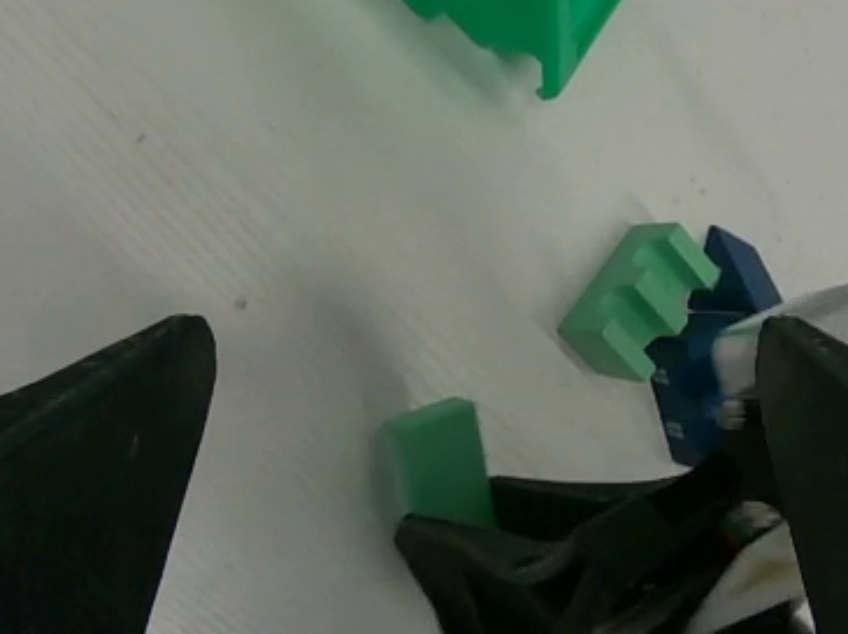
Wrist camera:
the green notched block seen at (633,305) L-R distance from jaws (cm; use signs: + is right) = 5
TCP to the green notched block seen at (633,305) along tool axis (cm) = 13
